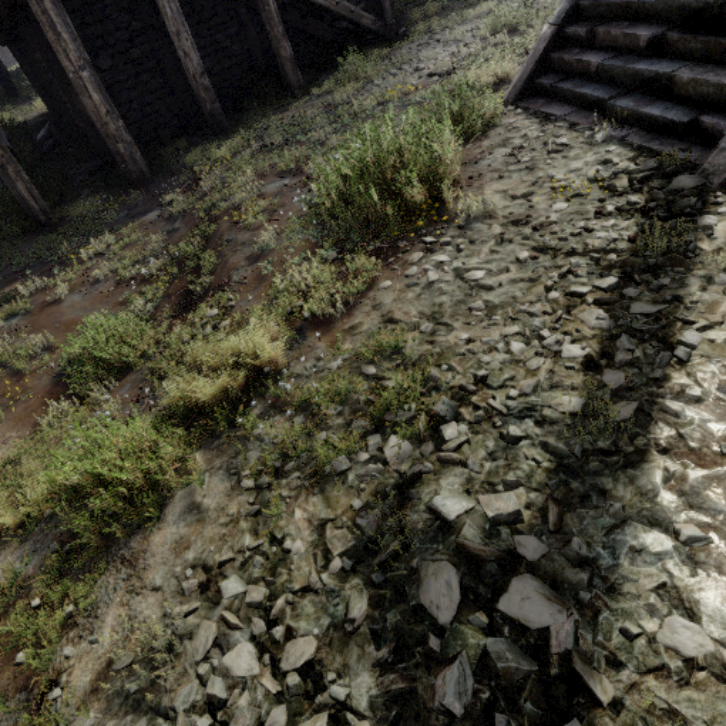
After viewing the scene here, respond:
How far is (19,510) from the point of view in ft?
11.7

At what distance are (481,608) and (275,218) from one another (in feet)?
17.8

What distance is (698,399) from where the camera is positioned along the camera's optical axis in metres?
2.53

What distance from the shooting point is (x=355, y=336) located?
3.77 meters

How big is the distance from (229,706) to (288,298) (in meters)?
3.34

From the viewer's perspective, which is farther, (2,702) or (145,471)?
(145,471)

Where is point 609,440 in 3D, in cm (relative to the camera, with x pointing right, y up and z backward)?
(131, -41, -250)

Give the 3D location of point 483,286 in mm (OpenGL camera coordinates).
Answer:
(977, 628, -3763)

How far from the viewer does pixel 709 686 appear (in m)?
1.72

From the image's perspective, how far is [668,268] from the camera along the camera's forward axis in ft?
10.9

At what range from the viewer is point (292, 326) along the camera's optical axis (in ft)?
13.3

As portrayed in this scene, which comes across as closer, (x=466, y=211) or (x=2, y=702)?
(x=2, y=702)

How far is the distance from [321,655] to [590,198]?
13.9ft

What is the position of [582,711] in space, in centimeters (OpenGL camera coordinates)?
(81, -129, -176)

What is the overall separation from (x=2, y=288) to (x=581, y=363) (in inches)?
381

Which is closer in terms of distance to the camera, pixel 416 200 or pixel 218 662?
pixel 218 662

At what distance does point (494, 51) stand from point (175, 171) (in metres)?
7.34

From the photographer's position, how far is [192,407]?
372 centimetres

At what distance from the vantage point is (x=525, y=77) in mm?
6415

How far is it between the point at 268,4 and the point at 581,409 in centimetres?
1248

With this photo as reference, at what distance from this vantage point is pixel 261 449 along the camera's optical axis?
3159 millimetres

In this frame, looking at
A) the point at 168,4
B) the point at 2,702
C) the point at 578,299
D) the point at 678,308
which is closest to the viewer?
the point at 2,702

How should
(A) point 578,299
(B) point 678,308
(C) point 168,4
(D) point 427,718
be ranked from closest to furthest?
(D) point 427,718
(B) point 678,308
(A) point 578,299
(C) point 168,4
